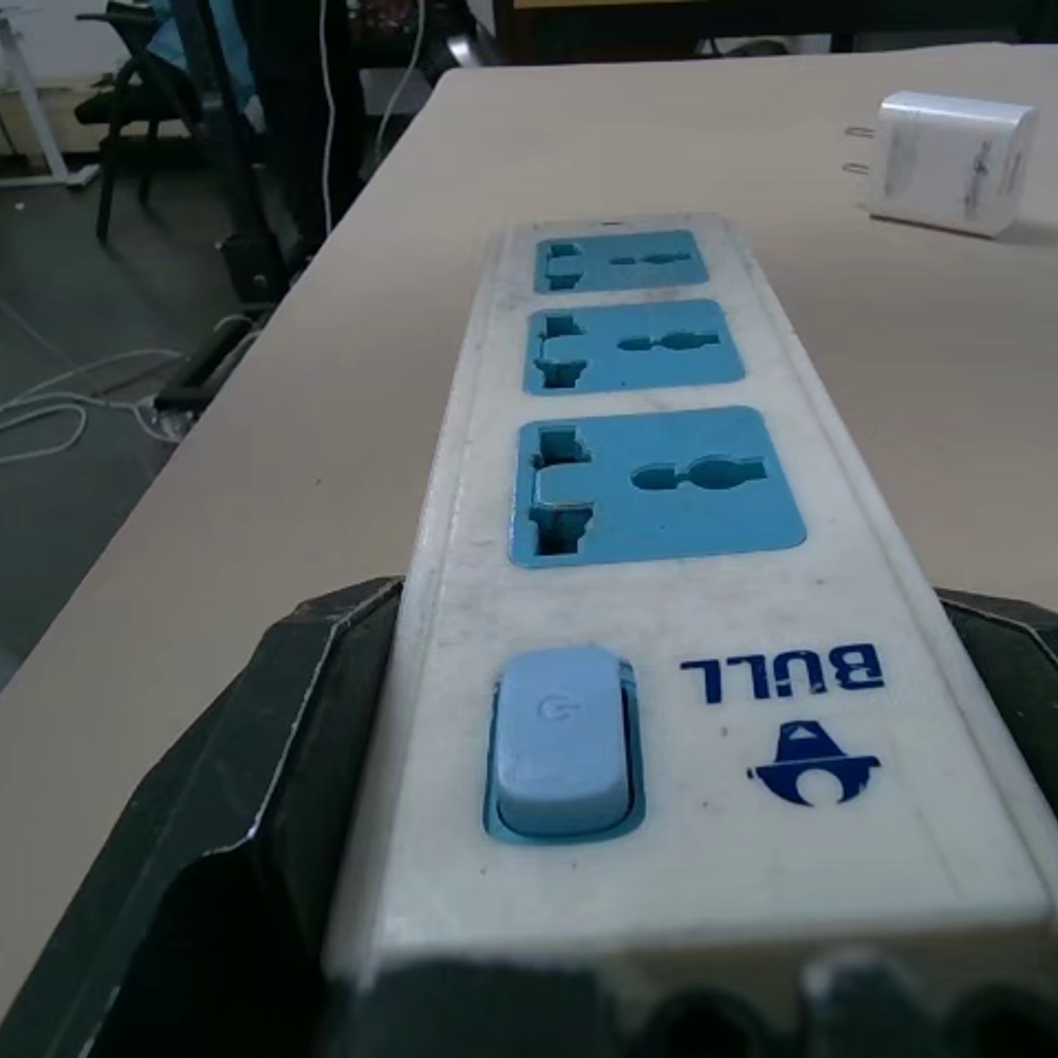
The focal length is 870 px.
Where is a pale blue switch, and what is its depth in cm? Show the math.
Pixel: (560, 741)
Opposite edges: (560, 649), (560, 840)
Size in the image = 840 − 649 = 191 px
Real size ≈ 1.6 cm
Depth = focal length × real size / size in the image = 870 × 1.6 / 191 = 7.3 cm
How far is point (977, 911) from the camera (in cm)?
5.8
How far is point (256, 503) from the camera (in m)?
0.189
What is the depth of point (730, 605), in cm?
8.2
